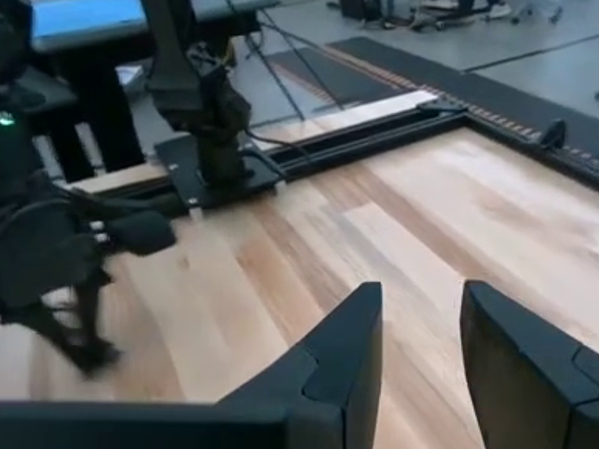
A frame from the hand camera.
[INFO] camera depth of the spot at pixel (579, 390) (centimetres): 5.7
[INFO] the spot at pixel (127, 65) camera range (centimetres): 96.1
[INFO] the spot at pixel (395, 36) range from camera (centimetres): 480.3
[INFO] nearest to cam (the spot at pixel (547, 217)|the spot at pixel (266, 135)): spot at pixel (547, 217)
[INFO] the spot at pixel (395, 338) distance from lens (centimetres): 42.0
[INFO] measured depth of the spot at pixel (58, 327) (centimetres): 40.8
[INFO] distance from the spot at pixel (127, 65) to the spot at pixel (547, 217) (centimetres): 77.7
